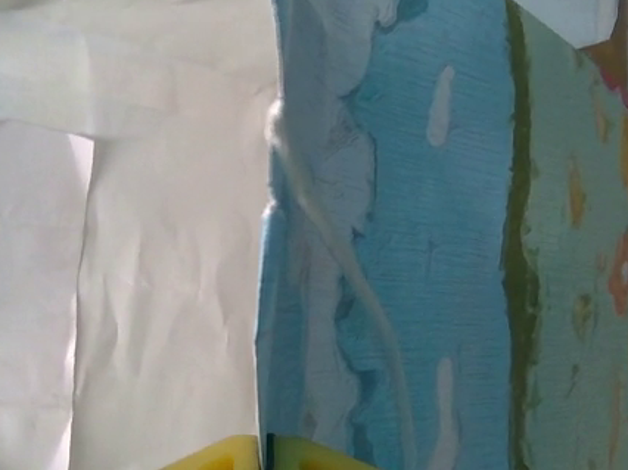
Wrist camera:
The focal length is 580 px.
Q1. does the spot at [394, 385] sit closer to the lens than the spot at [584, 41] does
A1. yes

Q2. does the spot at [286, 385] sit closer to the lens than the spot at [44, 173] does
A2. yes

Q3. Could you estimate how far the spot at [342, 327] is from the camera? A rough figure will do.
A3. 111 millimetres

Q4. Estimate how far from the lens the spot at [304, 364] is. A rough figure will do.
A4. 99 millimetres

